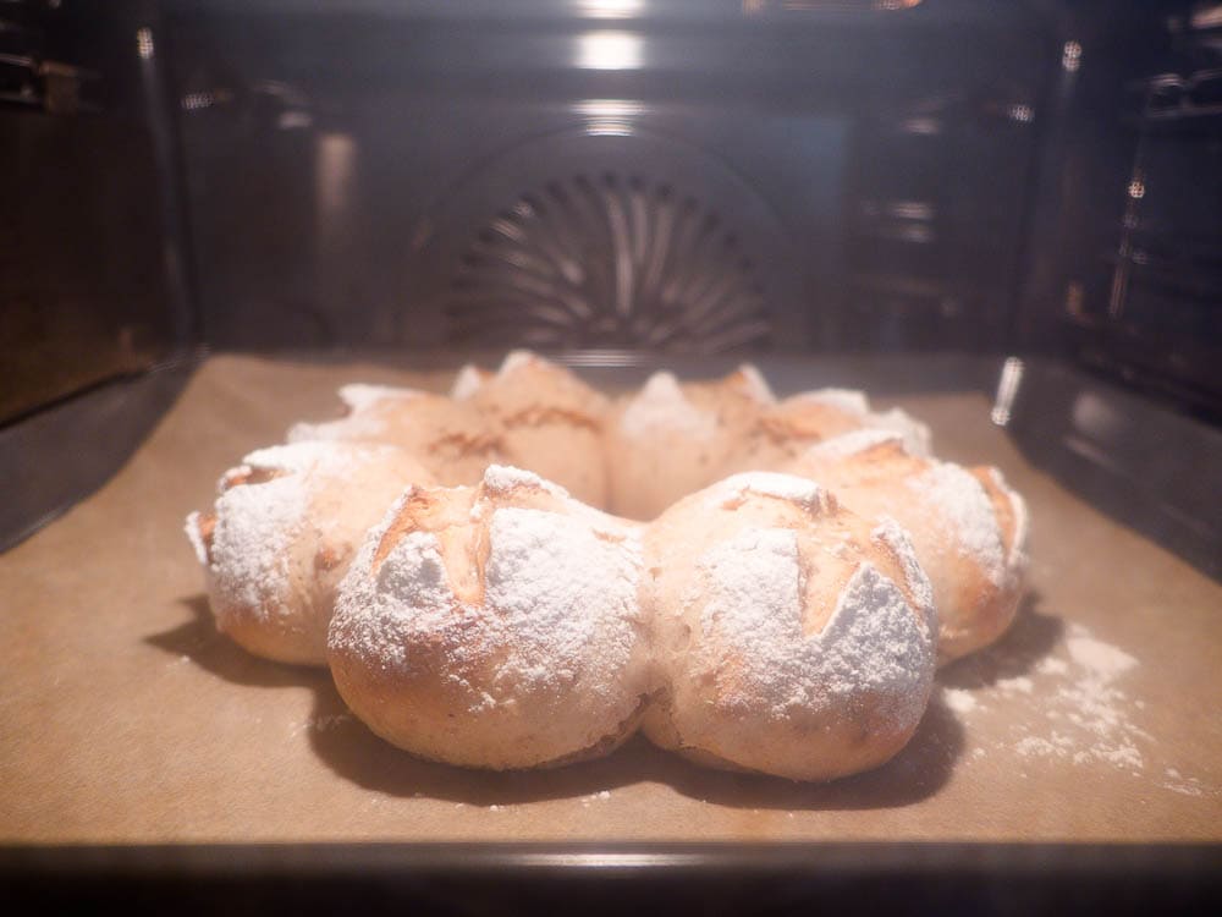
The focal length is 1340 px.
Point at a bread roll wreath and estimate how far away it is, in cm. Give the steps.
Pixel: (639, 597)
Edge pixels: (193, 542), (1018, 585)
Apparent span = sqrt((1018 - 193)**2 + (585 - 542)**2) = 826 px
Physical span ~ 27.1 cm
Depth = focal length * physical span / apparent span = 1340 * 27.1 / 826 = 44.0 cm
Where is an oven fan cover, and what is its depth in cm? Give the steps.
Pixel: (605, 251)
Edge pixels: (418, 243), (785, 258)
Apparent span = sqrt((785 - 418)**2 + (258 - 243)**2) = 367 px
Physical span ~ 18.4 cm
Depth = focal length * physical span / apparent span = 1340 * 18.4 / 367 = 67.2 cm
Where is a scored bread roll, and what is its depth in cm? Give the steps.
Pixel: (494, 625)
Edge pixels: (335, 613), (645, 640)
Apparent span = sqrt((645 - 335)**2 + (640 - 613)**2) = 311 px
Physical span ~ 9.7 cm
Depth = focal length * physical span / apparent span = 1340 * 9.7 / 311 = 41.8 cm
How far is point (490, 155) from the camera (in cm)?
65.7
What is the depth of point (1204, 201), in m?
0.593
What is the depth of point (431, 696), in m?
0.414
